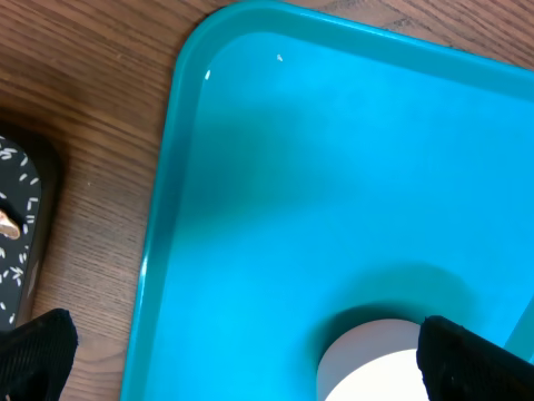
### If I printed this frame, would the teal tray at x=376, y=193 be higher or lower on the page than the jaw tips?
Higher

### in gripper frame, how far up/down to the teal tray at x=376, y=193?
2.8 cm down

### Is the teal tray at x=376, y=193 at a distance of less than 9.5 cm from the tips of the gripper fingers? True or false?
False

